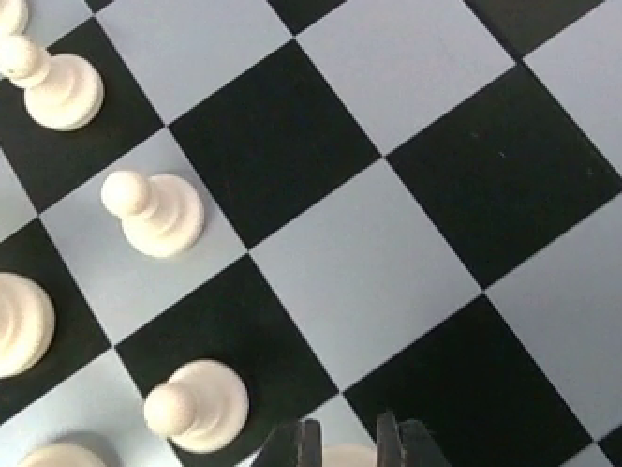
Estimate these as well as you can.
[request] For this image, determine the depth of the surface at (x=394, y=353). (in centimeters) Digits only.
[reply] 13.3
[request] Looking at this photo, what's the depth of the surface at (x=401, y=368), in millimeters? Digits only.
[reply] 132
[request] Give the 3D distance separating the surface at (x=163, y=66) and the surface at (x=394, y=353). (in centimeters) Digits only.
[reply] 7.5
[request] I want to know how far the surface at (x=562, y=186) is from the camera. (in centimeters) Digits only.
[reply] 13.3
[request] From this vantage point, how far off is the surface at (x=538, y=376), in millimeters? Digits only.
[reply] 128
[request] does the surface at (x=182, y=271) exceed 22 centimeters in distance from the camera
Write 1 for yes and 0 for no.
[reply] 0
